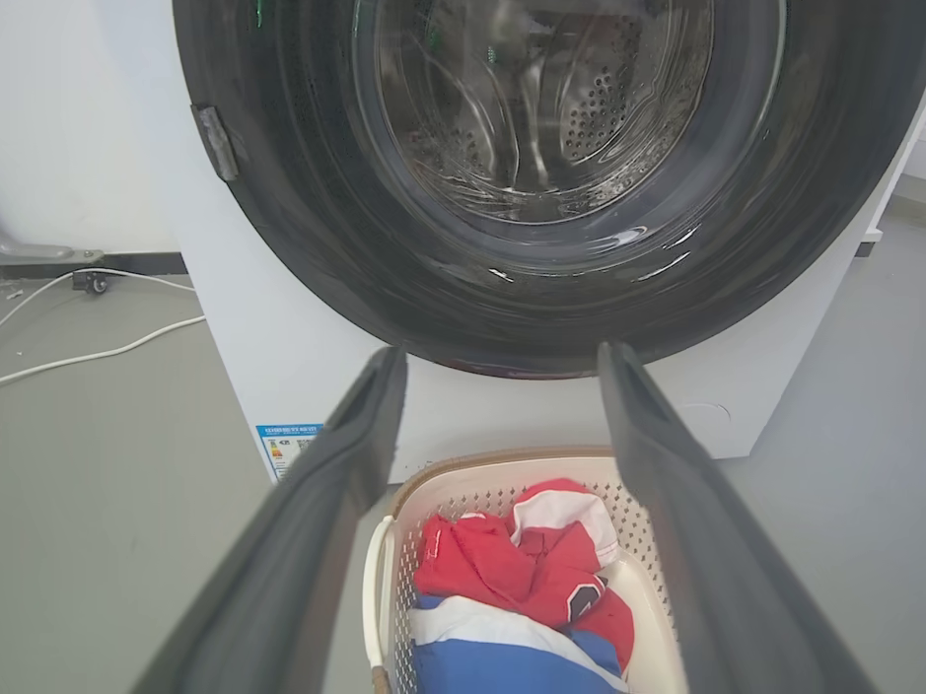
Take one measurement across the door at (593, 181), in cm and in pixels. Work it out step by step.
Actual span: about 48.0 cm
Endpoints: (225, 181), (879, 181)
Span in pixels = 879 - 225 = 654 px
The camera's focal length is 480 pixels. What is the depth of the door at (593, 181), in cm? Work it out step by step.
Depth = focal length * actual span / span in pixels = 480 * 48.0 / 654 = 35.2 cm
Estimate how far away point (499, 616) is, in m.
0.37
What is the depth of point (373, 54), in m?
0.34
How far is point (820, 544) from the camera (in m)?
0.59
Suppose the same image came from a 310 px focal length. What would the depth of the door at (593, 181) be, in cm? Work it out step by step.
Depth = focal length * actual span / span in pixels = 310 * 48.0 / 654 = 22.8 cm
